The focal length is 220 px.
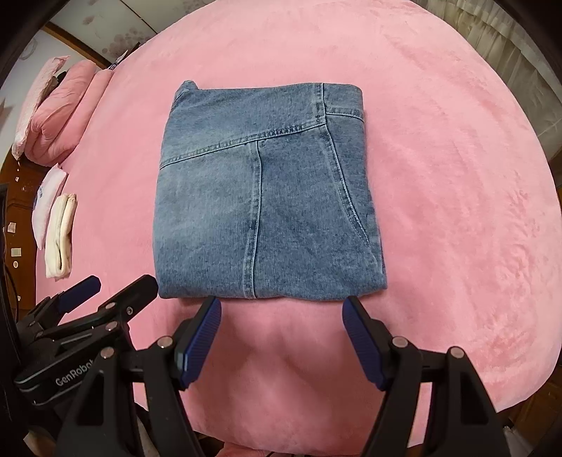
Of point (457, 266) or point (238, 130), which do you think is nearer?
point (457, 266)

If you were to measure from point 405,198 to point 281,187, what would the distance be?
5.48 inches

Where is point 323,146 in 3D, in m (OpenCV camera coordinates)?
(0.045, -0.109, 0.219)

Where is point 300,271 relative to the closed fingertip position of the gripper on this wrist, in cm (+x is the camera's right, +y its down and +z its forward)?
(1.7, -0.9, 8.7)

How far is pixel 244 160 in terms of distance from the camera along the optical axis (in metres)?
0.252

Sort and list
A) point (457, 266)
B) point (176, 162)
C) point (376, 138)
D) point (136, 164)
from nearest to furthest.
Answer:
point (457, 266) < point (376, 138) < point (176, 162) < point (136, 164)

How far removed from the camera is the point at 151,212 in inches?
14.30

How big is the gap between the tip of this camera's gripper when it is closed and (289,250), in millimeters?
97

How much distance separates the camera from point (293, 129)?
23.1cm

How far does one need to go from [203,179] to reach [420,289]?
0.294 metres

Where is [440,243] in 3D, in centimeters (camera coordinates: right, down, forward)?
(17.4, -0.1, 19.0)

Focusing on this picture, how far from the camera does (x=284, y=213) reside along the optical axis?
227 millimetres

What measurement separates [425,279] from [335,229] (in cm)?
11.4

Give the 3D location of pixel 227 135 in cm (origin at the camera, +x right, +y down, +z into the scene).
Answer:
(-7.6, -15.0, 26.4)

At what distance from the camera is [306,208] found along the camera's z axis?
21.9 cm

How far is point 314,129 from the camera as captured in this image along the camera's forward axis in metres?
0.221

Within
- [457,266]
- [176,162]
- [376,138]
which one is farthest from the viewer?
[176,162]

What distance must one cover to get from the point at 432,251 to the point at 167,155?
0.382 metres

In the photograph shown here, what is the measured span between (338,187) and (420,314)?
163 millimetres

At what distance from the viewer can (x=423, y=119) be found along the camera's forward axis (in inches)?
8.44

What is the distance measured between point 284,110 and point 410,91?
0.204 m

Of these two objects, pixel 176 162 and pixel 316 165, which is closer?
pixel 316 165

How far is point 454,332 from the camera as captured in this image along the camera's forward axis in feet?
0.561

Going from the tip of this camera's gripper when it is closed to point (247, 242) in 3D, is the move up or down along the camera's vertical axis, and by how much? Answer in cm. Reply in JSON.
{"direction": "up", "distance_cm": 3.8}

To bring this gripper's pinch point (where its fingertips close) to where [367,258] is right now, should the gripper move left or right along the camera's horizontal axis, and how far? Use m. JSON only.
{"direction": "right", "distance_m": 0.080}

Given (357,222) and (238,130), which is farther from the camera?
(238,130)

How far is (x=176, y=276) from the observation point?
25.0cm
